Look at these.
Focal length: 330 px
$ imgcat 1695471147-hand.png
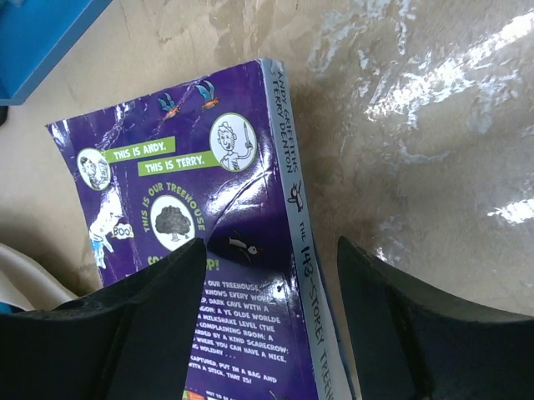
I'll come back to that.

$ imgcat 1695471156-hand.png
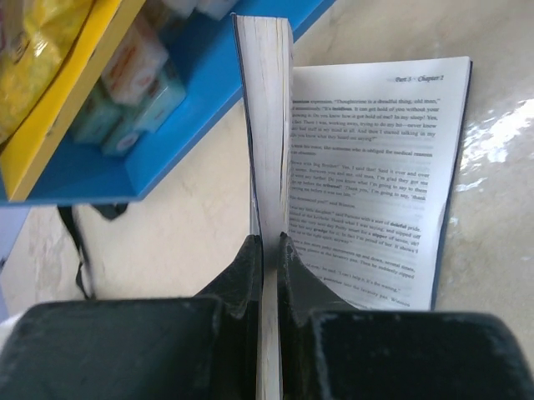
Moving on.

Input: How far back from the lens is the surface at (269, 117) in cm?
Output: 12.4cm
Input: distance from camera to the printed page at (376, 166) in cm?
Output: 24.9cm
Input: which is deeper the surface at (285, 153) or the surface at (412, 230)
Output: The surface at (412, 230)
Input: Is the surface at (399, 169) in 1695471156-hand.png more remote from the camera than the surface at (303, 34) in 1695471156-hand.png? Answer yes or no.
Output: No
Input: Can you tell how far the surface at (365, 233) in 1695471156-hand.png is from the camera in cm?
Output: 25.6cm
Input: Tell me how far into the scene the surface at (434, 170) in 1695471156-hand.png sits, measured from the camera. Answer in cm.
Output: 22.6cm
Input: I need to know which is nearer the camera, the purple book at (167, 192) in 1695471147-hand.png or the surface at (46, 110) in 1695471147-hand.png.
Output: The purple book at (167, 192) in 1695471147-hand.png
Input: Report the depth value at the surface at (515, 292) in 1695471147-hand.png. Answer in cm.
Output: 15.2cm
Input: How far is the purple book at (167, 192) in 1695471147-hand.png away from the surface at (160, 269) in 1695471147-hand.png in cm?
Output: 6.1cm
